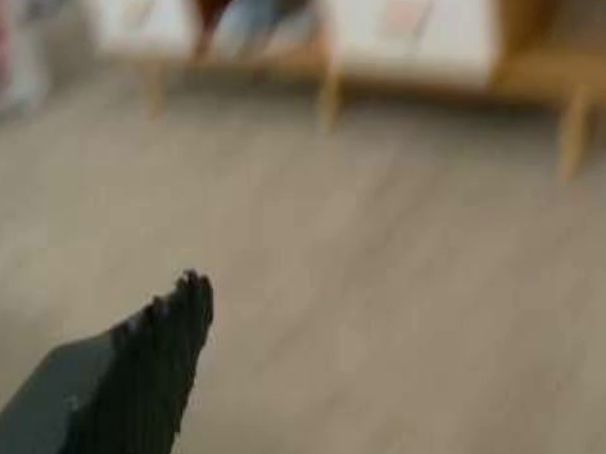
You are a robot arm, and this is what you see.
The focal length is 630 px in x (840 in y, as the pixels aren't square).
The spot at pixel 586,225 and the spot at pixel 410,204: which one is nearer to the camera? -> spot at pixel 586,225
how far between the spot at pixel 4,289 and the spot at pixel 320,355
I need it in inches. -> 32.6
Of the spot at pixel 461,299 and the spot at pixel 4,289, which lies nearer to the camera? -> spot at pixel 461,299
